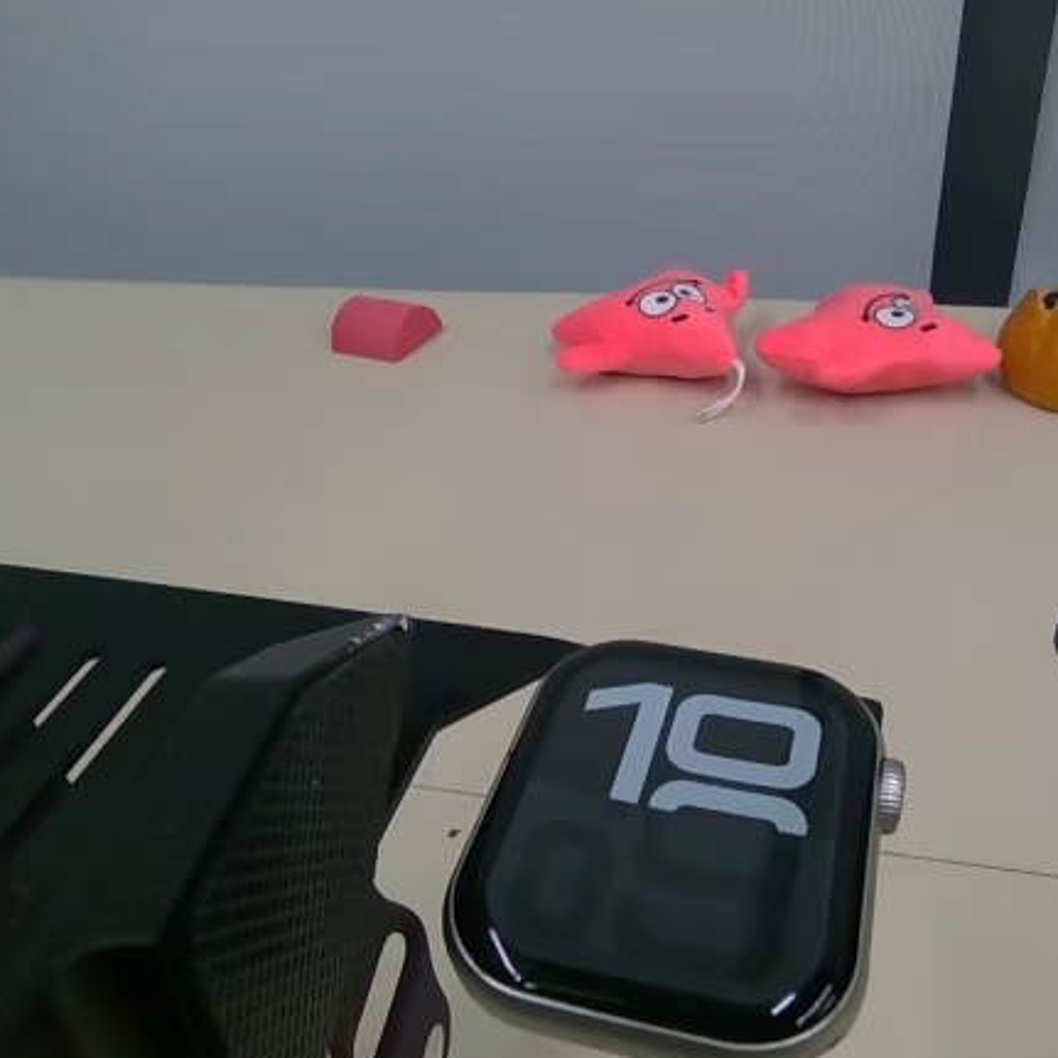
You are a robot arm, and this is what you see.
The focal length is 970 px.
What's the distance to the watch from the camera position?
9 cm
the watch, width
4 cm
